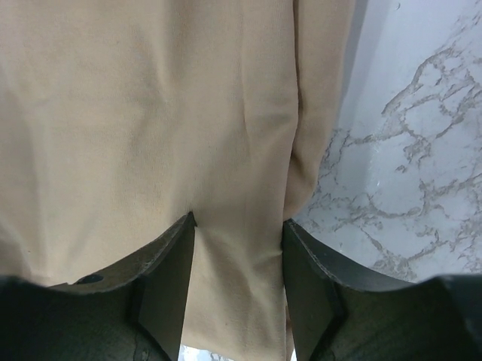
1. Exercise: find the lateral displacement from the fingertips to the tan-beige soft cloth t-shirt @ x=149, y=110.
43 millimetres left to line up with the tan-beige soft cloth t-shirt @ x=149, y=110.
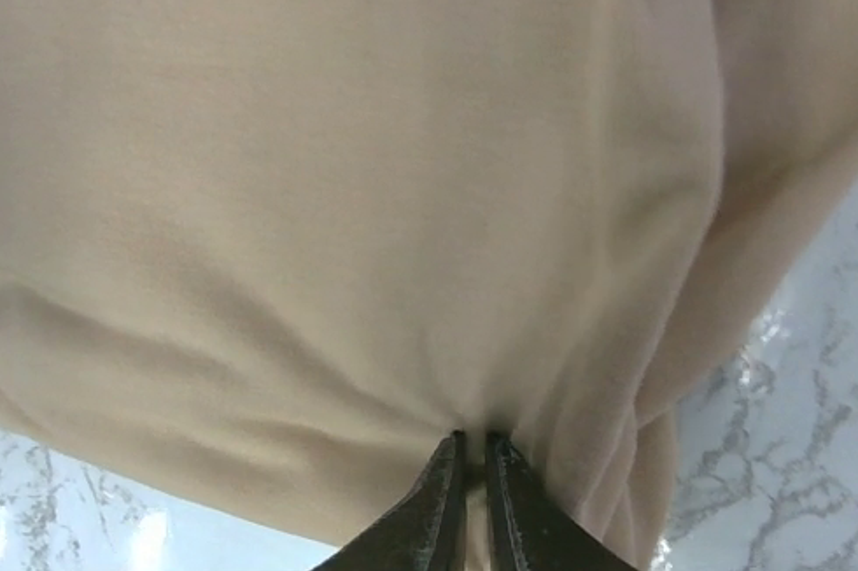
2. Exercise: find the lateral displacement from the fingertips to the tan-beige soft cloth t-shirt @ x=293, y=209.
38 millimetres left to line up with the tan-beige soft cloth t-shirt @ x=293, y=209.
